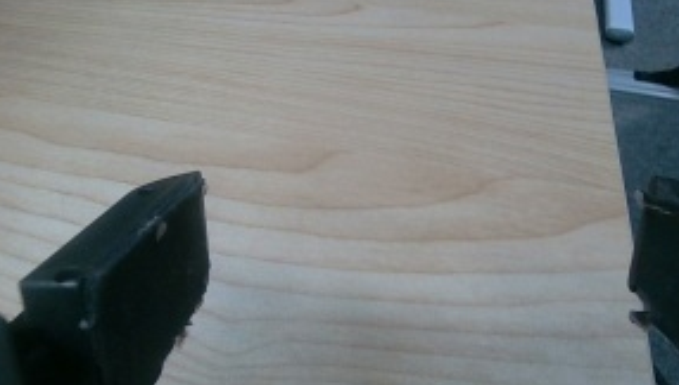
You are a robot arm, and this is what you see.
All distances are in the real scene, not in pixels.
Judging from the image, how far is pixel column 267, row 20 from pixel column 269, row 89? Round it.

Roughly 5 cm.

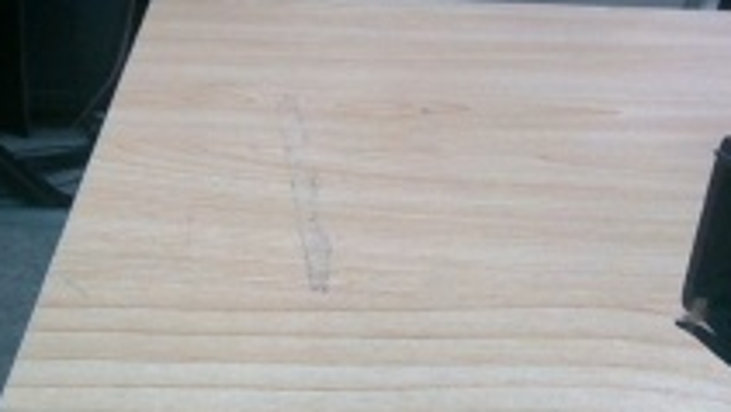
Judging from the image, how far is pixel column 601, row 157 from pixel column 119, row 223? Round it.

Roughly 17 cm.

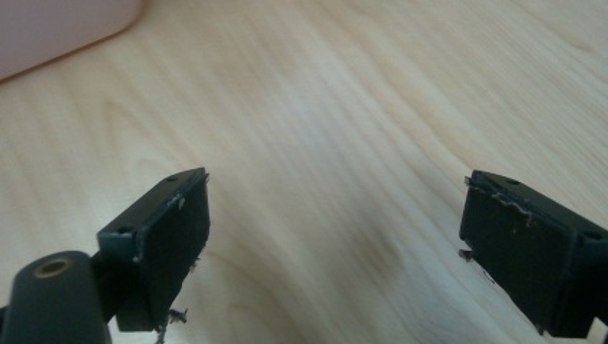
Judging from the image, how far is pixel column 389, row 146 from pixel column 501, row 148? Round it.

Roughly 6 cm.

